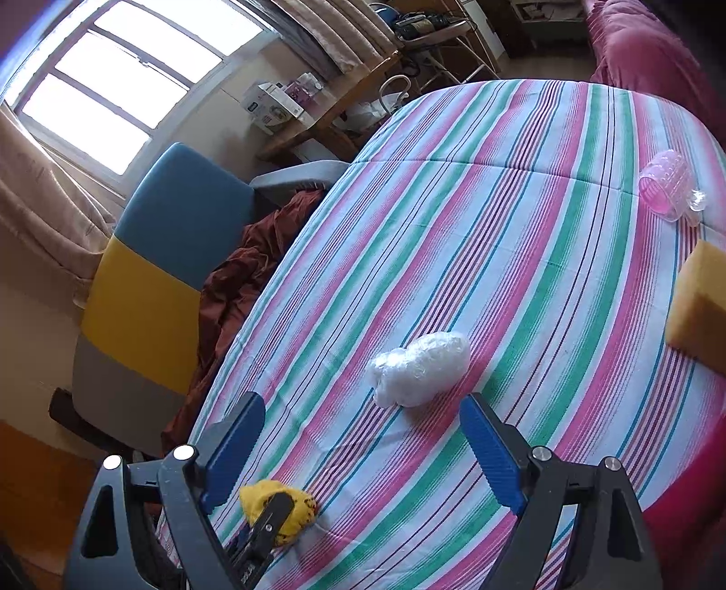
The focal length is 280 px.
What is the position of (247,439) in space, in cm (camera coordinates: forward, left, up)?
(8.6, 4.1, -4.8)

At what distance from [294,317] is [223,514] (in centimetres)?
30.2

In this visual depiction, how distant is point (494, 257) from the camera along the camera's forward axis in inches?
8.19

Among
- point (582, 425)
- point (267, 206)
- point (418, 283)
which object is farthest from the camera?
point (267, 206)

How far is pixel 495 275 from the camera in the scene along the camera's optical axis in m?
0.20

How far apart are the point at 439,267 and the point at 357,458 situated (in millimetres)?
179

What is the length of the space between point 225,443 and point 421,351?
0.13 metres

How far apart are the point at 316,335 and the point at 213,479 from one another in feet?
0.78

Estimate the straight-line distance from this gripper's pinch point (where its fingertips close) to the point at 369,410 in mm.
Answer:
105

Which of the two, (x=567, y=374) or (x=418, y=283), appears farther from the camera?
(x=418, y=283)

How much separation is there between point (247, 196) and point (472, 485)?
34.40 inches

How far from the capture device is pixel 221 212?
74.5cm

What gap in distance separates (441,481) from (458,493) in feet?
0.05

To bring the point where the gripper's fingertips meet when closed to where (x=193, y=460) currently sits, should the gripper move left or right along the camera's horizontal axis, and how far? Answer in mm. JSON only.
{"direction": "left", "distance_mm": 51}

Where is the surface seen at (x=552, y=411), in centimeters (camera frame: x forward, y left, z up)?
(13.6, -12.0, -6.6)

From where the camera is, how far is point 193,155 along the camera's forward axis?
24.68 inches

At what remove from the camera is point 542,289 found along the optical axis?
17.3cm

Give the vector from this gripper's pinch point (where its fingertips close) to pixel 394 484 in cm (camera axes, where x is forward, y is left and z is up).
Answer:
(4.9, -2.3, -9.7)

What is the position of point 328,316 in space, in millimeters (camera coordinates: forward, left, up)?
(300, 36, -10)

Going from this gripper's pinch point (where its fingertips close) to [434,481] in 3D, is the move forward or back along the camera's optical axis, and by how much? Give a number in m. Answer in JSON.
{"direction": "forward", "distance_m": 0.033}

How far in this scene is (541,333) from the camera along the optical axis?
162 millimetres

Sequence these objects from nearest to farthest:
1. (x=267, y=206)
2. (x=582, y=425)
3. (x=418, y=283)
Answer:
(x=582, y=425)
(x=418, y=283)
(x=267, y=206)

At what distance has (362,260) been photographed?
30.5 centimetres

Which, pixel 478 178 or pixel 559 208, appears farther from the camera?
pixel 478 178

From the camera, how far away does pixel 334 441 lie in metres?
0.23

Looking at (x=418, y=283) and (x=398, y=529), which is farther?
(x=418, y=283)

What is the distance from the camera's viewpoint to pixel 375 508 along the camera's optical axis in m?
0.18
